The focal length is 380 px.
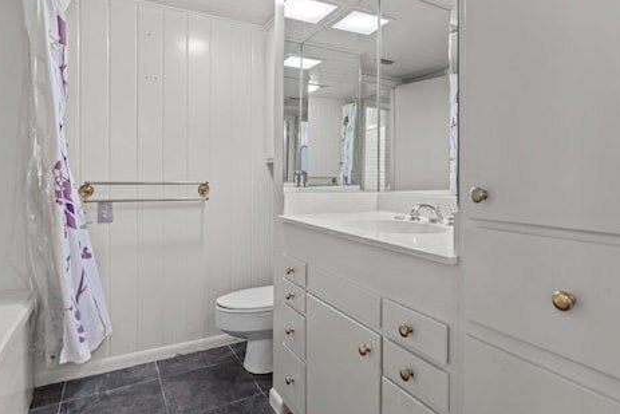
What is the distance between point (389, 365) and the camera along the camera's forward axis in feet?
3.66

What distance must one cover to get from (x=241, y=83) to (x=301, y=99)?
703mm

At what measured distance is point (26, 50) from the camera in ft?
6.82

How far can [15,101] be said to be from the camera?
2.10m

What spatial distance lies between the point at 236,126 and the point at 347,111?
864 mm

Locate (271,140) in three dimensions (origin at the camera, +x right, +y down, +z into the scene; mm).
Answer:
(-260, -474, 2677)

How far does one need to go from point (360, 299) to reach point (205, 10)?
2.14 m

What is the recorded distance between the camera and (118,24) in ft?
7.59

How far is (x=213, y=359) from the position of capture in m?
2.50

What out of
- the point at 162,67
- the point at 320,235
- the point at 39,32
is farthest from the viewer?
the point at 162,67

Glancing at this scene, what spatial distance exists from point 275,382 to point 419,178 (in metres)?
1.26

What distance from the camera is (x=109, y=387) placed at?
88.2 inches

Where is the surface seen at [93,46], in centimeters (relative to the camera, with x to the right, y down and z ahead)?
(-123, -93, 227)

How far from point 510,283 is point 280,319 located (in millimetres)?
1348

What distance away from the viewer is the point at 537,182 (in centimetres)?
68

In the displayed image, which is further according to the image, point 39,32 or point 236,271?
point 236,271

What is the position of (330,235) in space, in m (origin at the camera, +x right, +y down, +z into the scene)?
(0.08, 0.10, 1.42)

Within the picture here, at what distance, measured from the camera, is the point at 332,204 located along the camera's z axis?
2.02 metres

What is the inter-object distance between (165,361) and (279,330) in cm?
99

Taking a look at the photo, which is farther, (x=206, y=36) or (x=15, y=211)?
(x=206, y=36)

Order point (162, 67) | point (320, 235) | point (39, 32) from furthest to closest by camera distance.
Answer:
1. point (162, 67)
2. point (39, 32)
3. point (320, 235)

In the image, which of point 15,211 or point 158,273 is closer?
point 15,211

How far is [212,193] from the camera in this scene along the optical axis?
8.62ft
